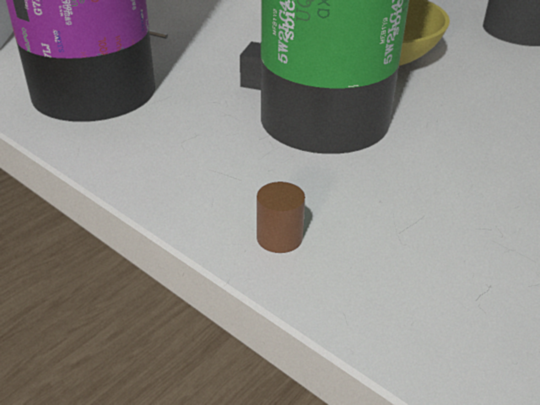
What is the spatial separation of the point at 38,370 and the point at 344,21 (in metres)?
1.034

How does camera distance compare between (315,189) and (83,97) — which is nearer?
(315,189)

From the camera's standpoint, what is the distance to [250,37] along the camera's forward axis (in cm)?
46.1

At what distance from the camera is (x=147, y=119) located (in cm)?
36.7

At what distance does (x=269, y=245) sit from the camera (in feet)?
0.907

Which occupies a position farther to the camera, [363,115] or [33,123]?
[33,123]

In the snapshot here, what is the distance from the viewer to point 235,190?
0.314 m

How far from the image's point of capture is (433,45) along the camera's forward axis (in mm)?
403

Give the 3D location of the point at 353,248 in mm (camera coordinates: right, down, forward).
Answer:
(37, 21, 281)

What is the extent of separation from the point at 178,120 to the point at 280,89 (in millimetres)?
71

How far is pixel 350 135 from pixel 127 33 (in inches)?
5.33

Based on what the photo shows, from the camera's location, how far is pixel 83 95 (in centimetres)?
35.3

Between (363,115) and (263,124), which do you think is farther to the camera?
(263,124)

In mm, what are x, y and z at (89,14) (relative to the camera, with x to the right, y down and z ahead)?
(-94, -98, 327)

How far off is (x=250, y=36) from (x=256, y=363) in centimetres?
81.1

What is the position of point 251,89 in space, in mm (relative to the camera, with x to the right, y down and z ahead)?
(-12, -71, 397)

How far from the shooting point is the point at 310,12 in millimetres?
294

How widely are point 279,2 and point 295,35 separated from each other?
0.018 meters

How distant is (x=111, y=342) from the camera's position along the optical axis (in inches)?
46.80

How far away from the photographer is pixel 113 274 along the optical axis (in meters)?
1.332
